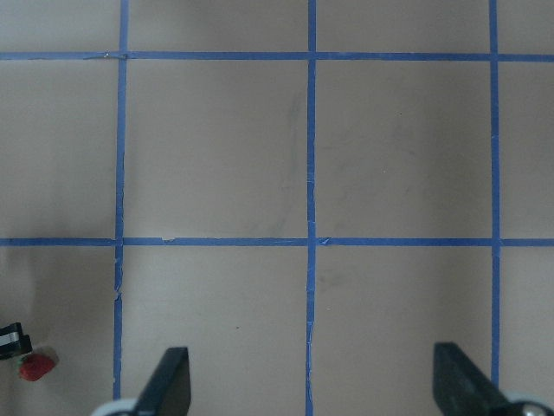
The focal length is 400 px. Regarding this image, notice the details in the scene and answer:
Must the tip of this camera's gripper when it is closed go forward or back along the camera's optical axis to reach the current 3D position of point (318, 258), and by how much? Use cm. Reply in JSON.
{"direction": "forward", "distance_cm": 34.9}

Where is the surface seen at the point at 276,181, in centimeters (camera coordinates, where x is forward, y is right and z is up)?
(51.0, -0.2, 3.5)

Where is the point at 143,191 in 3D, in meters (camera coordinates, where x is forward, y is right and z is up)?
(0.508, -0.171, 0.022)

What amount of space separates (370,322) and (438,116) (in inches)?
10.90

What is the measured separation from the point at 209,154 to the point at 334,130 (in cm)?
16.1

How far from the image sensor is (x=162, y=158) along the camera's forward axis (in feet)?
1.671

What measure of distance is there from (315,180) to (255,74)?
0.156 metres

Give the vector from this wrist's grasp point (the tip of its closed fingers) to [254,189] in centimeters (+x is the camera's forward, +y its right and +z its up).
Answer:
(34.9, -4.2, 8.3)

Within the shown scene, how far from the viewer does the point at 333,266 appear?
0.510 m

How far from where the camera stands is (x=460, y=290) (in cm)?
51.1

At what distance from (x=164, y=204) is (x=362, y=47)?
321mm

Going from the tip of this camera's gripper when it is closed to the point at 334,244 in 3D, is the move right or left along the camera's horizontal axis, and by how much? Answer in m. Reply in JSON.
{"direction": "right", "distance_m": 0.059}

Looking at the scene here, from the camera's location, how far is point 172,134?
51.0cm

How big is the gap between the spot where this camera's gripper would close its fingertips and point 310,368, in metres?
0.377

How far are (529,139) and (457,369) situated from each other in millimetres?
491

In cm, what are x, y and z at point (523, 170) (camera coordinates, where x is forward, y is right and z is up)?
(51.3, 31.4, 5.0)

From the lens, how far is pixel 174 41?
0.512m

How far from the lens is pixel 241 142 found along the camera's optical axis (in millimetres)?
511

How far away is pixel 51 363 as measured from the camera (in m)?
0.495

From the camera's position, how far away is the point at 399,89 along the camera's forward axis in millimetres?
513

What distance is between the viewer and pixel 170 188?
50.9cm

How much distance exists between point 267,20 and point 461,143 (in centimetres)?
29.4
